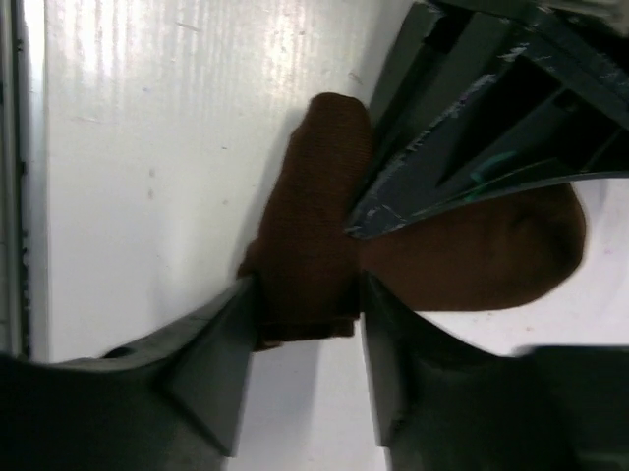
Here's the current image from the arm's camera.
Is it the surface at 491,236 or the surface at 125,174 that's farther from the camera?
the surface at 491,236

Can you tell if the surface at 244,139 is more than 10 inches away from the camera?
no

Can you tell how far the surface at 174,378 is from the camera in inches? Write numbers in words.
three inches

Does the surface at 105,267 fall at a range of less than 2.4 inches from the camera?
no

Where along the depth axis is the surface at 334,429, counting from the camera in inches? Write numbers in words.
eight inches

What distance is there between the surface at 334,429 and the surface at 125,174 in inches? Write numbers in words.
six inches

